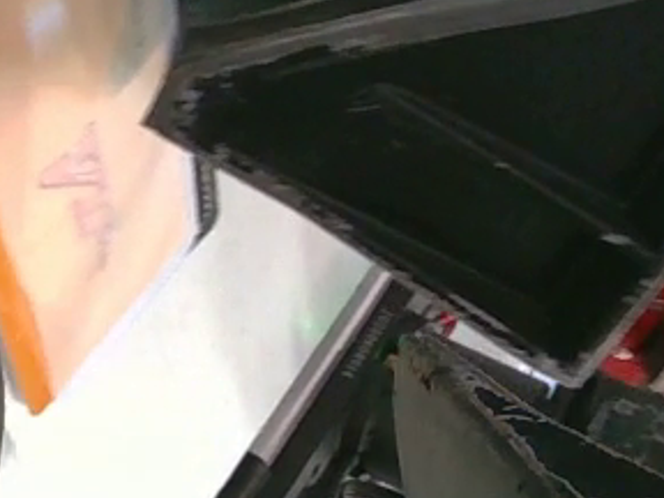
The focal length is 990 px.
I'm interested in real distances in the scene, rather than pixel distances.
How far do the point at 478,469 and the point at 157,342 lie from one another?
0.466ft

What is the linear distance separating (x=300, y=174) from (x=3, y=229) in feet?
0.161

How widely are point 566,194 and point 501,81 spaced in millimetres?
20

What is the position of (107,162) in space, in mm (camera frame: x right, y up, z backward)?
(-40, 15, -172)

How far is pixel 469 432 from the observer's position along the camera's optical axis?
10.7 cm

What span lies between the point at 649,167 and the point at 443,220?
0.032 m

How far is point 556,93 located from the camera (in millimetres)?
157

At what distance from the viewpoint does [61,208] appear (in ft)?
0.538

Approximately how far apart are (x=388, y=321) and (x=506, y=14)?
0.240m

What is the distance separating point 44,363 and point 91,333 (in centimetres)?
1.5

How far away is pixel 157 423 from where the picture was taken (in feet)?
0.828

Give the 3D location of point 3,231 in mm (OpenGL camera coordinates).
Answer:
(-52, 3, -151)

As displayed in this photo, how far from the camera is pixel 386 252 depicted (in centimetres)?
16.4

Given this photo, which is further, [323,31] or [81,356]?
[81,356]

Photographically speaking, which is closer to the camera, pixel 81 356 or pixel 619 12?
pixel 619 12

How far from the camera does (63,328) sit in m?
0.178

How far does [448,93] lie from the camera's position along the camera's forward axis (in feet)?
0.519

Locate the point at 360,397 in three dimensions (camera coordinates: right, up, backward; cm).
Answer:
(0.9, -5.5, -37.0)

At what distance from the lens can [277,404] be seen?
0.341 m

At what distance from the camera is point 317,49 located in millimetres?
155
